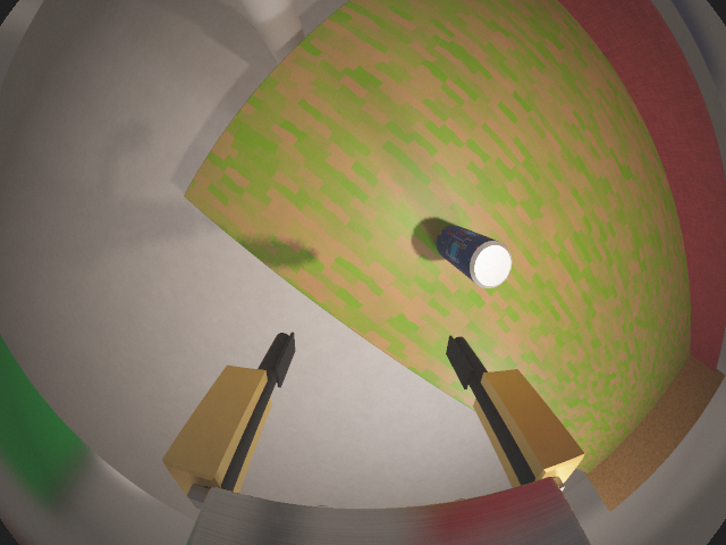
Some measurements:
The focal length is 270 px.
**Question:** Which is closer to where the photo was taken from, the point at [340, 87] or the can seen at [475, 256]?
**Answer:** The can seen at [475, 256] sits closer.

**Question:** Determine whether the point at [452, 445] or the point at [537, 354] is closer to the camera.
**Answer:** It's the point at [537, 354].

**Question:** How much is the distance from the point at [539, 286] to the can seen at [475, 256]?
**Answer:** My estimate is 0.260 m.

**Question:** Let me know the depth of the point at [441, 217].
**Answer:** About 0.383 m from the camera.

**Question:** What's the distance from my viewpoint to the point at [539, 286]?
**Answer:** Roughly 0.422 m from the viewpoint.

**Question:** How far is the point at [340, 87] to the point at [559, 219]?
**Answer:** Straight line: 0.417 m.

